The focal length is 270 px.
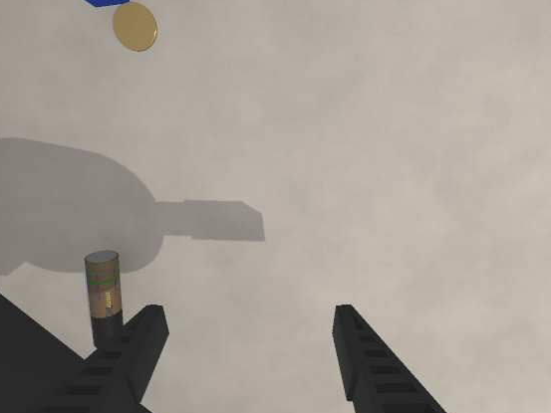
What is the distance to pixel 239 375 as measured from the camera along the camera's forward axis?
0.683ft

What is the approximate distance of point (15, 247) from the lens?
186mm

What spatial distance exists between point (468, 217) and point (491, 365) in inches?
4.81

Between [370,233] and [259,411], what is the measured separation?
0.172 m

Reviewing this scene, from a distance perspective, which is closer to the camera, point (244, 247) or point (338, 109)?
point (338, 109)

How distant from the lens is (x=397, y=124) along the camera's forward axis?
0.507 feet

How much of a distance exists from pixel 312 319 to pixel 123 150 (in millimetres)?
169

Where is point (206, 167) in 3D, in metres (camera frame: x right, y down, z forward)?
(-0.042, -0.024, 0.166)

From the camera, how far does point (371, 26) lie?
142mm

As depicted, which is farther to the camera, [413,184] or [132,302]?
[132,302]

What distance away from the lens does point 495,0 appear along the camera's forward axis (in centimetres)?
13.6

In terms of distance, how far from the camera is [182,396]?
0.216 m

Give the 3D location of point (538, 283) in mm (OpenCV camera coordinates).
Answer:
(179, 52, 177)

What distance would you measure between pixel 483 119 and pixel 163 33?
18.8 centimetres

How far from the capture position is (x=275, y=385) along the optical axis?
0.209 metres

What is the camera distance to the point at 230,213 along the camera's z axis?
0.569 ft

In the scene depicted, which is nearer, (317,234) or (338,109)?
(338,109)
